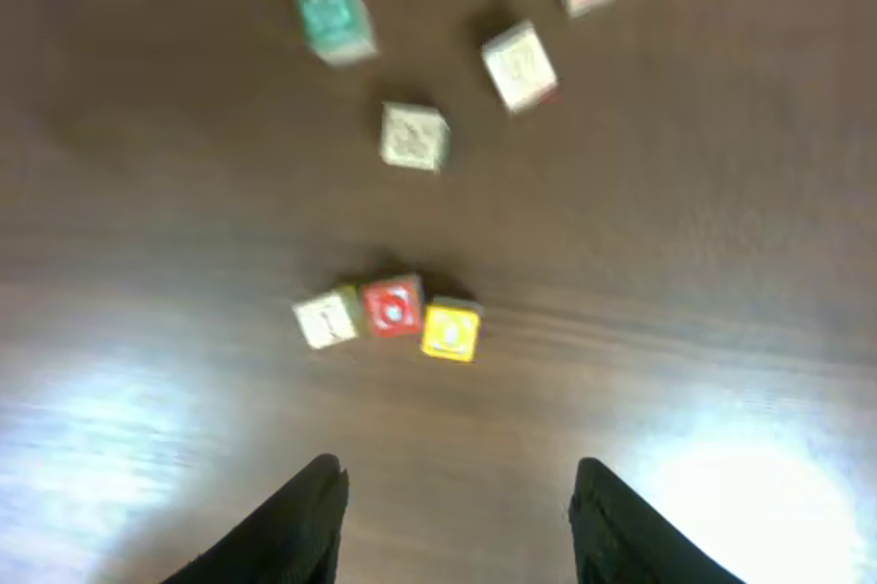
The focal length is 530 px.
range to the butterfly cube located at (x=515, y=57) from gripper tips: 9 inches
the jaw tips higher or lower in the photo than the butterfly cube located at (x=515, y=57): lower
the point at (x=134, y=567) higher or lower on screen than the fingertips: lower
